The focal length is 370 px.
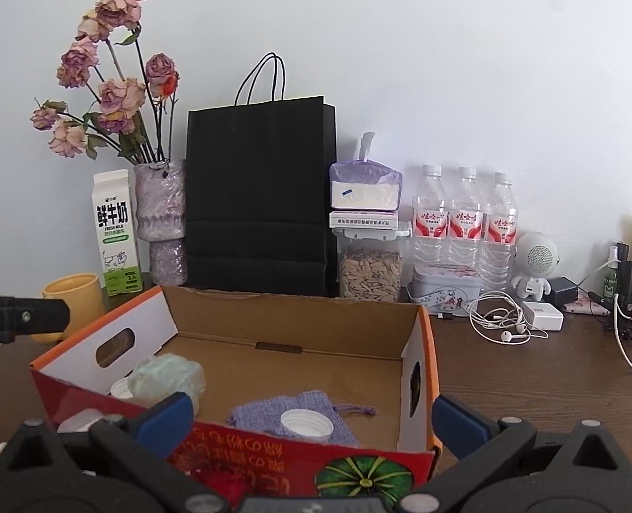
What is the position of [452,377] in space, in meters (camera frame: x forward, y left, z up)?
(0.363, -0.149, -0.128)

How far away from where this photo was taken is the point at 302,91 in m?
0.63

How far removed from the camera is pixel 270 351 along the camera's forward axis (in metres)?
0.42

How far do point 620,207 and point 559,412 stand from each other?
1.640 ft

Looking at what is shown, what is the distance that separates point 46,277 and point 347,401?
1047mm

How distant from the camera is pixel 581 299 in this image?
552mm

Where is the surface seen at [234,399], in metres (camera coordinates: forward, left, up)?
(0.327, 0.079, -0.136)

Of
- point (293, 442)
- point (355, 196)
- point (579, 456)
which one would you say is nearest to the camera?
point (579, 456)

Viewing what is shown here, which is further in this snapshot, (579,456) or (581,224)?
(581,224)

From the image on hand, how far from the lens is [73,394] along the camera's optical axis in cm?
22.0

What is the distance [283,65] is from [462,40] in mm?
326

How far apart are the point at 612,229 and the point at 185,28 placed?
3.129 feet

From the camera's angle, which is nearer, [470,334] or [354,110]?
[470,334]

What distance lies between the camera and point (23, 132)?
82.0 cm

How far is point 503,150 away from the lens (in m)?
0.58

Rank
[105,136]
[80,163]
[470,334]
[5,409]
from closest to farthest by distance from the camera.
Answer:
[5,409] → [470,334] → [105,136] → [80,163]

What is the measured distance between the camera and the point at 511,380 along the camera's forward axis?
352 mm

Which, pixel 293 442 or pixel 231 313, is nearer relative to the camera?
pixel 293 442

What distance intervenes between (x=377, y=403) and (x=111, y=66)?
887 mm

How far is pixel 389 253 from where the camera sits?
0.55 metres

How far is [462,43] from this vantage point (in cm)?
54.7

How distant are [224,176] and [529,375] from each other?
1.759ft

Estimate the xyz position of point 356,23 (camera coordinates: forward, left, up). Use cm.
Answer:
(58.0, -7.3, 43.5)
